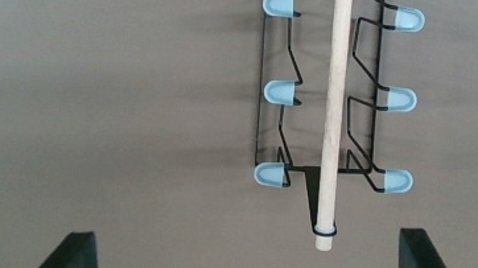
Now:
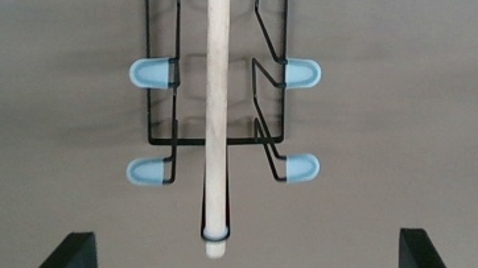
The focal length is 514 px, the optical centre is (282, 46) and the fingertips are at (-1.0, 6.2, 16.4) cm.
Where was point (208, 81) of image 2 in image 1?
[328, 99]
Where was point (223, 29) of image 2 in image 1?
[343, 57]
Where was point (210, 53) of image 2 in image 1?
[331, 76]
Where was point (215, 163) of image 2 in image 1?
[330, 167]
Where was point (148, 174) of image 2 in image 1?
[271, 177]
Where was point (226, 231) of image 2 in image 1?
[333, 229]
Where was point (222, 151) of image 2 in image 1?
[335, 157]
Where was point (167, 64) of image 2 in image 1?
[293, 85]
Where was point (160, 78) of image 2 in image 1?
[287, 97]
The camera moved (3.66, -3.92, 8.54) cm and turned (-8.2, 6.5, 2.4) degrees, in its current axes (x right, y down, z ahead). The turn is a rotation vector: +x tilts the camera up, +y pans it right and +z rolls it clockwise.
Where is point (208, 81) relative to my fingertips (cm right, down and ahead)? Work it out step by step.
Same point in image 1: (328, 99)
Lens distortion: small
Without the rotation = (328, 99) rotated by (8.2, -6.5, -2.4) degrees = (270, 24)
Shift in x = 270 − 208 = 62 px
Pixels from centre = 270 − 282 = -12 px
Depth = (focal length × move right − pixels from centre × move ahead) / shift = (514 × 3.66 − (-12) × 8.54) / 62 = (1881.24 − (-102.48)) / 62 = 1983.72 / 62 = 32.0 cm
Right of the camera = (x − centre x) × depth / focal length = (208 − 282) × 32.0 / 514 = -4.6 cm
Down from the camera = (y − centre y) × depth / focal length = (81 − 46) × 32.0 / 514 = 2.2 cm
From the fingertips = (right, down, depth) − fingertips = (-4.6, 2.2, 32.0) − (-1.0, 6.2, 16.4) = (-3.6, -4.0, 15.6) cm
Between the fingers? no
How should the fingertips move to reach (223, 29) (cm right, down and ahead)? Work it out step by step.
Same point in image 1: (343, 57)
Lens distortion: small
Without the rotation = (343, 57) rotated by (8.2, -6.5, -2.4) degrees = (283, -18)
Shift in x = 283 − 223 = 60 px
Pixels from centre = 283 − 282 = 1 px
Depth = (focal length × move right − pixels from centre × move ahead) / shift = (514 × 3.66 − 1 × 8.54) / 60 = (1881.24 − 8.54) / 60 = 1872.7 / 60 = 31.2 cm
Right of the camera = (x − centre x) × depth / focal length = (223 − 282) × 31.2 / 514 = -3.6 cm
Down from the camera = (y − centre y) × depth / focal length = (29 − 46) × 31.2 / 514 = -1.0 cm
From the fingertips = (right, down, depth) − fingertips = (-3.6, -1.0, 31.2) − (-1.0, 6.2, 16.4) = (-2.6, -7.2, 14.8) cm
Between the fingers? no
